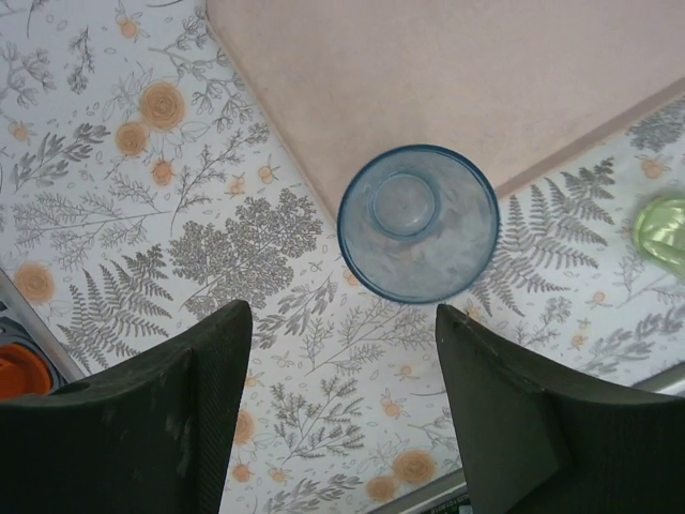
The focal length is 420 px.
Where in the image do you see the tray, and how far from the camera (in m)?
(482, 75), 0.325 m

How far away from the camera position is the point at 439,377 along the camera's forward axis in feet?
1.262

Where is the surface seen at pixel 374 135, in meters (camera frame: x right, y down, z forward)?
(0.029, -0.100, 0.343)

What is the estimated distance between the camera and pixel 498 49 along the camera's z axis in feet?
1.051

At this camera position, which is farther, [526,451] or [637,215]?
[637,215]

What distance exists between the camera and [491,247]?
0.707ft

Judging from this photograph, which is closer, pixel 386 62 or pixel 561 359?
pixel 386 62

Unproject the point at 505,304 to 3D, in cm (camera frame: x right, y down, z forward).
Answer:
(14.6, 4.1, 36.5)

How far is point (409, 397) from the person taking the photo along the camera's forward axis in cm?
39.2

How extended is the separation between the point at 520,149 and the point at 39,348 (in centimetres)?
54.1

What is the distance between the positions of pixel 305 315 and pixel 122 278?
0.177 m

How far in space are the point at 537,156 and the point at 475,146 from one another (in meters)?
0.050

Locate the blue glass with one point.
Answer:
[417, 224]

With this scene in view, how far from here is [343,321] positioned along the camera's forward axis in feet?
1.254

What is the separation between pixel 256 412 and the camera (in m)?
0.410

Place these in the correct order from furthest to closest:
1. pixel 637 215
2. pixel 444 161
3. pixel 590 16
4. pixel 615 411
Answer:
1. pixel 637 215
2. pixel 590 16
3. pixel 444 161
4. pixel 615 411

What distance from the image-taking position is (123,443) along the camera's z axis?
6.3 centimetres

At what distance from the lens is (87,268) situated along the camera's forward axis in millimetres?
395

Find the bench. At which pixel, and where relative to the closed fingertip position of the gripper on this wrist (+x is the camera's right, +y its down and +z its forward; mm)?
[108, 214], offset (-212, -58, 233)

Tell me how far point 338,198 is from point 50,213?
0.271 meters
